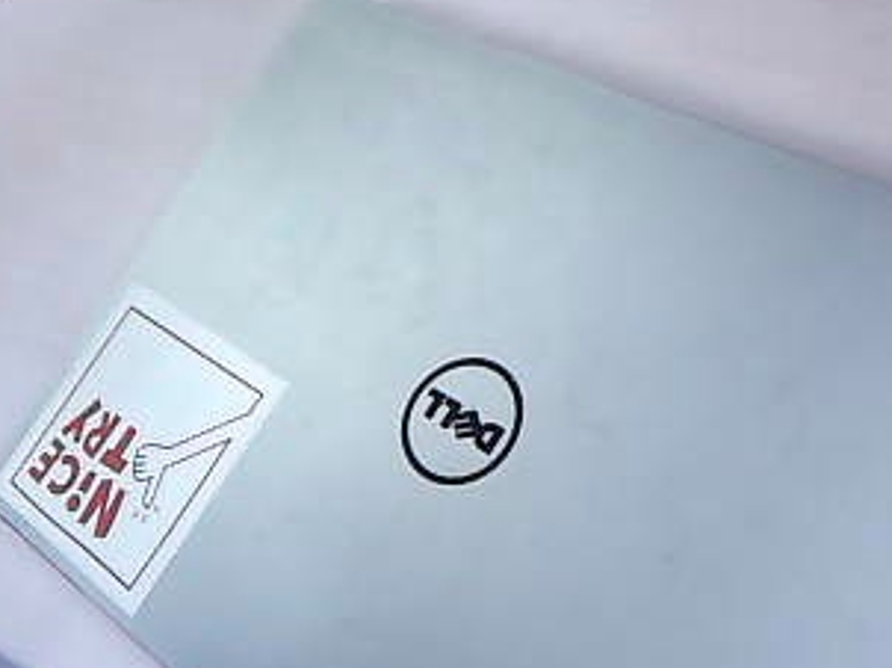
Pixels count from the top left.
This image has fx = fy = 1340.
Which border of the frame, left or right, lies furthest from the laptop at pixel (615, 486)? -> left
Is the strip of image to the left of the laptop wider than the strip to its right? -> yes
